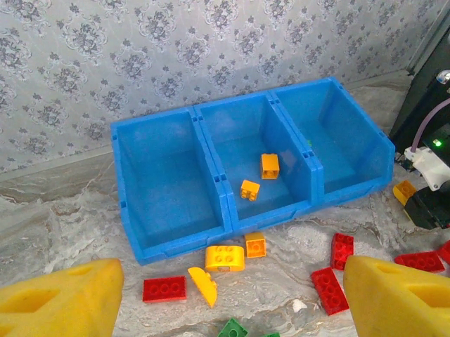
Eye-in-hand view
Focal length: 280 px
The real-world width of the blue bin at (185, 159) is close to 9.8 in.
Measured end to end, the blue bin at (185, 159) is approximately 17.9 in.
Measured across, the orange-yellow brick at (255, 240) comes to 1.3 in.
Between the blue bin at (185, 159) and the orange-yellow brick at (255, 240), the more distant from the lens is the blue bin.
